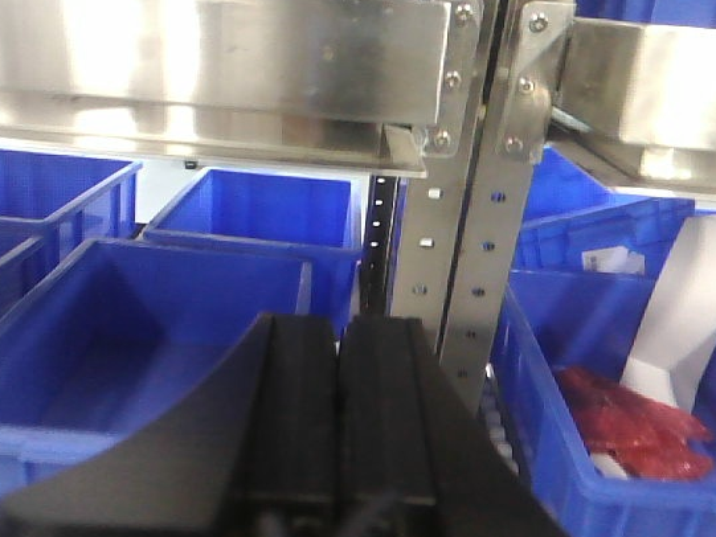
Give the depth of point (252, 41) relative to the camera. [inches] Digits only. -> 13.9
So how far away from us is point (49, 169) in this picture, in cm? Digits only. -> 144.8
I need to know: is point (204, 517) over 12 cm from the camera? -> No
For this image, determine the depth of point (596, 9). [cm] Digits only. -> 52.4
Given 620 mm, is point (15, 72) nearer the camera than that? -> Yes
